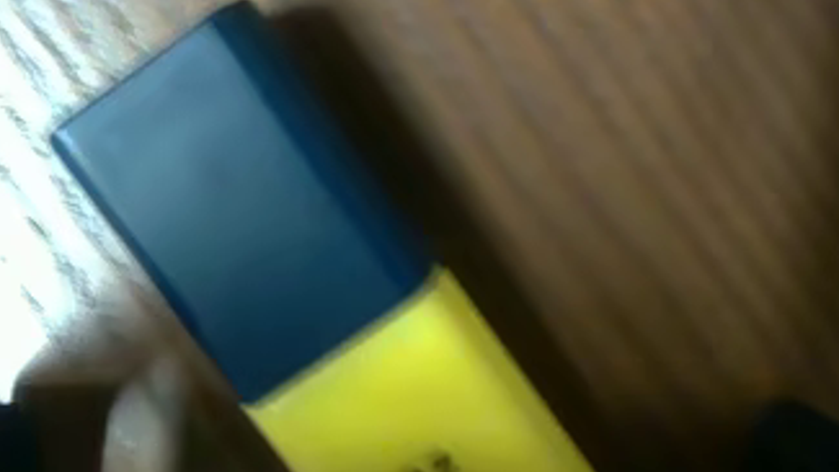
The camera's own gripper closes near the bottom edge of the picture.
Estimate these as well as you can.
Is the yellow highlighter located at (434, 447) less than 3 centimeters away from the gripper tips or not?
Yes.
